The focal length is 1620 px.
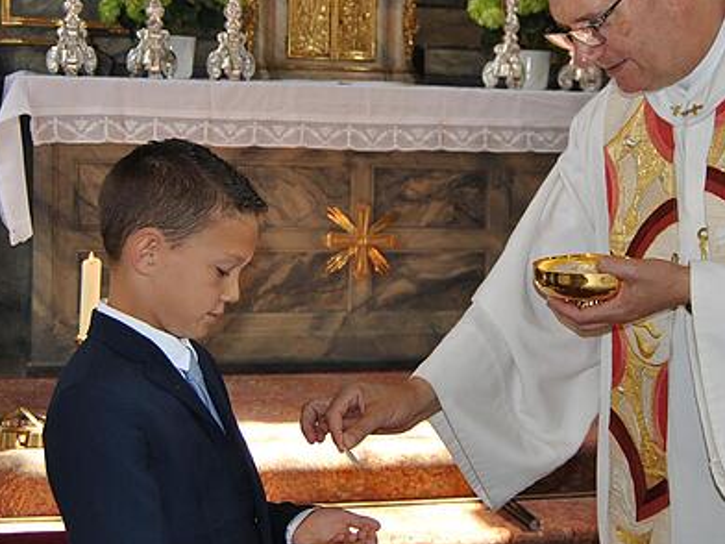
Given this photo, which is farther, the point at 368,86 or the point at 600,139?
the point at 368,86

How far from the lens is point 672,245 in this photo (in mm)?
3081

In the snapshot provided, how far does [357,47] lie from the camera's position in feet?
25.3

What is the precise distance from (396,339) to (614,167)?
395 centimetres

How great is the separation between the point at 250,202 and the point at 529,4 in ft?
17.4

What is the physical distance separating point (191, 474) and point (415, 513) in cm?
302

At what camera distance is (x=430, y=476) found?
5.43 metres

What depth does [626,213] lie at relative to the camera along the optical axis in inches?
126

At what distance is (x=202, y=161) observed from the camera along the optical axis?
245cm

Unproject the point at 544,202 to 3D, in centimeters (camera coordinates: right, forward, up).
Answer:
(37, 331, 14)

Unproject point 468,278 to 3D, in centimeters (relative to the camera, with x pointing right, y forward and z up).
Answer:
(48, 727, -3)

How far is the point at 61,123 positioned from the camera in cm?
642

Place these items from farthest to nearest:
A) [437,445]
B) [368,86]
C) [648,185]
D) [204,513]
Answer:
[368,86], [437,445], [648,185], [204,513]

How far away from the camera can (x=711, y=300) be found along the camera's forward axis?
2.60 meters

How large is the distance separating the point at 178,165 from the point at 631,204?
1102 millimetres

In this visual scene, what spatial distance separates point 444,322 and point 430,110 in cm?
97

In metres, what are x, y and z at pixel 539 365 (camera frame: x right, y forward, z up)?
(0.35, 3.21, -0.18)

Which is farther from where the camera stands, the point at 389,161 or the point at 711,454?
the point at 389,161

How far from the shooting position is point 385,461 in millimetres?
5393

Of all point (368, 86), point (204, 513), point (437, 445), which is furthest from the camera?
point (368, 86)

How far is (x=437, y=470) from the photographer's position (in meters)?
5.43

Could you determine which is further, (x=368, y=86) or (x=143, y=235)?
(x=368, y=86)

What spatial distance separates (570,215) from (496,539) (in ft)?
6.52
